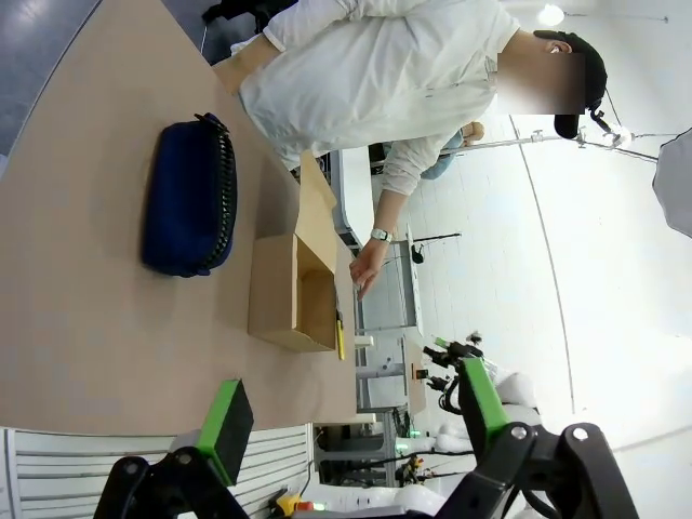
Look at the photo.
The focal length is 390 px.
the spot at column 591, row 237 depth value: 12.8 feet
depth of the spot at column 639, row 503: 9.2 feet
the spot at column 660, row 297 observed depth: 11.1 feet
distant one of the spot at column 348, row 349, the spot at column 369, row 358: The spot at column 369, row 358
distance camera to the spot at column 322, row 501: 3.1 feet
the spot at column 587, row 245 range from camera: 12.8 feet
